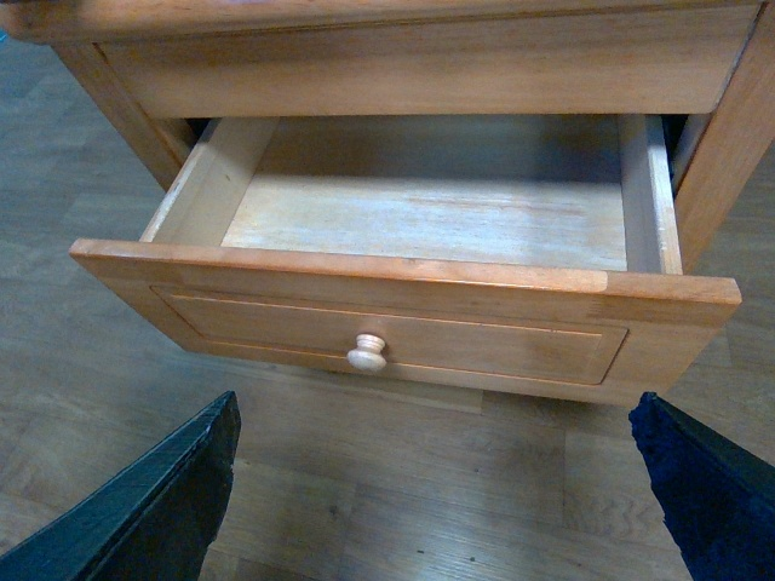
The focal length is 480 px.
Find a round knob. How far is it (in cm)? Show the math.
Pixel: (366, 351)
Edges: (361, 369), (378, 337)
Apparent span = sqrt((378 - 361)^2 + (369 - 337)^2) = 36 px
Real span: about 2.2 cm
Depth = focal length * real span / apparent span = 480 * 2.2 / 36 = 29.3 cm
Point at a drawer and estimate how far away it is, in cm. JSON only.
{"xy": [400, 272], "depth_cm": 24.5}
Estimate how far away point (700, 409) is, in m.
0.57
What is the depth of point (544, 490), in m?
0.55
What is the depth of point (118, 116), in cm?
35.5
